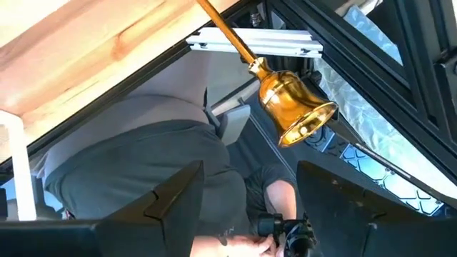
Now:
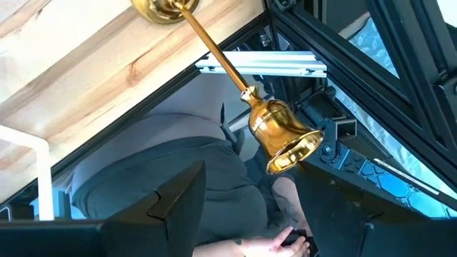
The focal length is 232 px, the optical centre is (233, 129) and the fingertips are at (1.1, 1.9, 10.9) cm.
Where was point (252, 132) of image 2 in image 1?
[262, 105]
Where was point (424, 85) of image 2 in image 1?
[426, 63]
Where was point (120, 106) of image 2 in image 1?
[103, 82]
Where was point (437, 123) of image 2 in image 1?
[432, 102]
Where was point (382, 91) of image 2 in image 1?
[378, 72]
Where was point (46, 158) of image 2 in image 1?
[21, 137]
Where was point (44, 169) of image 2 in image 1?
[18, 149]
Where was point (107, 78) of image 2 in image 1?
[90, 50]
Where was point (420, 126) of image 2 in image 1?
[415, 105]
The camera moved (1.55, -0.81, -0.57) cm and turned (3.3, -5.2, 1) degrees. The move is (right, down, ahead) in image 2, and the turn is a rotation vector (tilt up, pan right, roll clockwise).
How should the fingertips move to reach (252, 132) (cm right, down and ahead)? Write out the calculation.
Same point in image 1: (262, 105)
Lens distortion: small
Corrected for the turn = (262, 105) rotated by (-3.3, 5.2, -1) degrees = (283, 117)
Disparity in x = 283 - 252 = 31 px
Pixels from centre = 283 - 233 = 50 px
Depth = (focal length · move right - pixels from centre · move ahead) / disparity = (232 · 1.55 - 50 · (-0.57)) / 31 = (359.6 - (-28.5)) / 31 = 388.1 / 31 = 12.5 cm
Right of the camera = (x - centre x) · depth / focal length = (252 - 233) · 12.5 / 232 = 1.0 cm
Down from the camera = (y - centre y) · depth / focal length = (132 - 129) · 12.5 / 232 = 0.2 cm
Offset = (right, down, depth) - fingertips = (1.0, 0.2, 12.5) - (1.1, 1.9, 10.9) = (-0.1, -1.7, 1.6) cm
Between the fingers? no
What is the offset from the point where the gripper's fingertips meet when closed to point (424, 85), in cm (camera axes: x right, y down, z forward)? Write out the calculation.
Same point in image 1: (426, 63)
Lens distortion: small
Corrected for the turn = (426, 63) rotated by (-3.3, 5.2, -1) degrees = (460, 69)
Disparity in x = 460 - 424 = 36 px
Pixels from centre = 460 - 233 = 227 px
Depth = (focal length · move right - pixels from centre · move ahead) / disparity = (232 · 1.55 - 227 · (-0.57)) / 36 = (359.6 - (-129.39)) / 36 = 488.99 / 36 = 13.6 cm
Right of the camera ≈ 11.4 cm
Down from the camera ≈ -2.6 cm
Offset = (right, down, depth) - fingertips = (11.4, -2.6, 13.6) - (1.1, 1.9, 10.9) = (10.3, -4.5, 2.7) cm
Between the fingers? no
